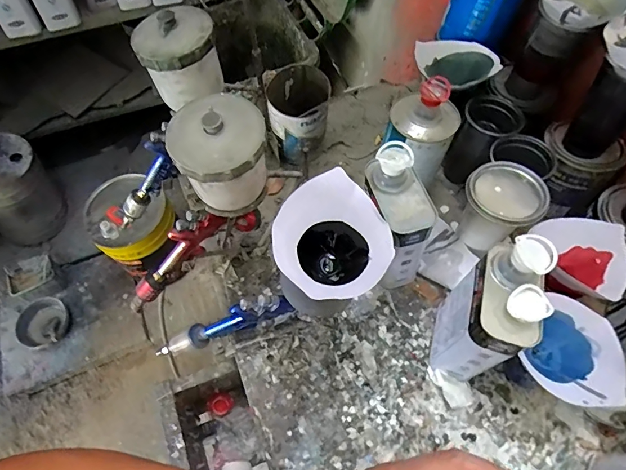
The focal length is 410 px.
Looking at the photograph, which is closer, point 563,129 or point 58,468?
point 58,468

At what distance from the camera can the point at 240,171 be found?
1.332 ft

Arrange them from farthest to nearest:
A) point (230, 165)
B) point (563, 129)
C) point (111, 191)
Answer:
point (111, 191), point (563, 129), point (230, 165)

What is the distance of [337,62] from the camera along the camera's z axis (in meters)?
1.41

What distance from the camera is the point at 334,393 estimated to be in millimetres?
567

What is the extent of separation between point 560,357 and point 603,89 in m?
0.34

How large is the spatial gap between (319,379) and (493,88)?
0.52 metres

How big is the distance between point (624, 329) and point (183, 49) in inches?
27.07

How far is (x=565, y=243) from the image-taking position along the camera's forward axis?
60.1cm

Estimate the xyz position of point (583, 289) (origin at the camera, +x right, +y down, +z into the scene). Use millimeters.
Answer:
(341, 69, 550)

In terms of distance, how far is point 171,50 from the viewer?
17.82 inches

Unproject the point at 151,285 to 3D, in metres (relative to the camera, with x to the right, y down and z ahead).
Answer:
(-0.256, 0.080, 0.627)

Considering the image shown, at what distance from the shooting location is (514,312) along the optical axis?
43.5 centimetres

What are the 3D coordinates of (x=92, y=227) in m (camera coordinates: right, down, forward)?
(-0.655, -0.021, 1.161)

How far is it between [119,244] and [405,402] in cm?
97.8

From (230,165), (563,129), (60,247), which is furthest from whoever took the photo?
(60,247)

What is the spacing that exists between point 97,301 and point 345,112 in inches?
43.84

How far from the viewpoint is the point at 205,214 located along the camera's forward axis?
0.53 m

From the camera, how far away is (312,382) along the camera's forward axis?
1.891ft

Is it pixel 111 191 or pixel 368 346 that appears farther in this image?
pixel 111 191

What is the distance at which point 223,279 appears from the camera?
646mm

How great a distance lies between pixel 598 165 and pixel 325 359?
1.545ft

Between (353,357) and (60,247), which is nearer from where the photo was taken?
(353,357)
